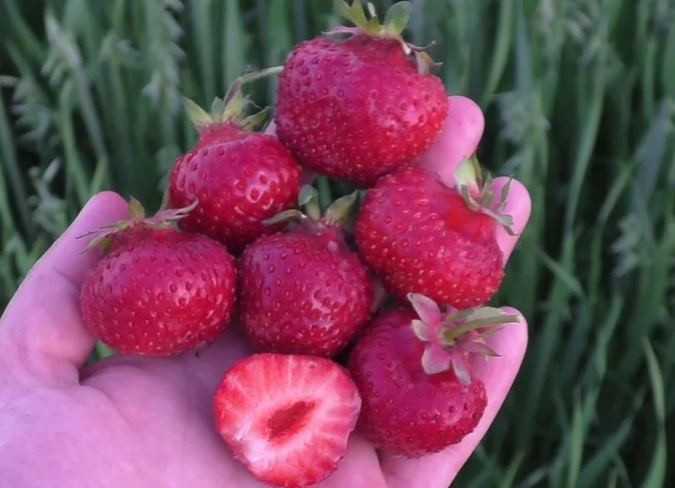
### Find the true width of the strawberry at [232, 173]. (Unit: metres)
0.035

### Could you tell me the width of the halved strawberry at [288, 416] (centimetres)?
3.5

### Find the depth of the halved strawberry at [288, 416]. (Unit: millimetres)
355

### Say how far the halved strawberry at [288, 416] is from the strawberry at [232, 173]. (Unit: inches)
2.6

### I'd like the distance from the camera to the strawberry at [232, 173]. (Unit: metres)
0.370

